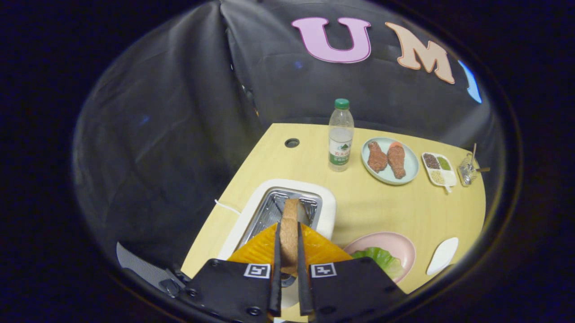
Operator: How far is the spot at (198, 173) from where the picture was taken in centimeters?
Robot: 56.1cm from the camera.
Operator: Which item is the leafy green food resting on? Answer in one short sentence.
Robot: The leafy green food is on the pink plate.
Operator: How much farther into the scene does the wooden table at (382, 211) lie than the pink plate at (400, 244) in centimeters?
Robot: It's 9.3cm farther away.
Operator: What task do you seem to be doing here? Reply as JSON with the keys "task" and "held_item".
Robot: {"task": "preparing food", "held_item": "brown bread-like item"}
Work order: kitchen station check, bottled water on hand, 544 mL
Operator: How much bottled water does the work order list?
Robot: 544 mL
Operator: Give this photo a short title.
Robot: Gripper working at a food table
